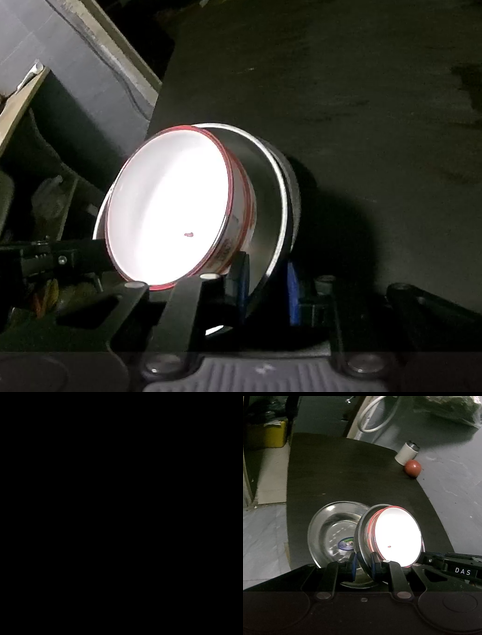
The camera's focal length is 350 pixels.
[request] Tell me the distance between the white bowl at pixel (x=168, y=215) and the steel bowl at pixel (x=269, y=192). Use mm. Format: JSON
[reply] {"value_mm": 59}
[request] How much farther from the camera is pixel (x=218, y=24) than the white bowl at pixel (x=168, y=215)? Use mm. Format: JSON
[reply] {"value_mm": 309}
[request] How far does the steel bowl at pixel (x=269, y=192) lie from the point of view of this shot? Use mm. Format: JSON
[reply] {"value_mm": 166}
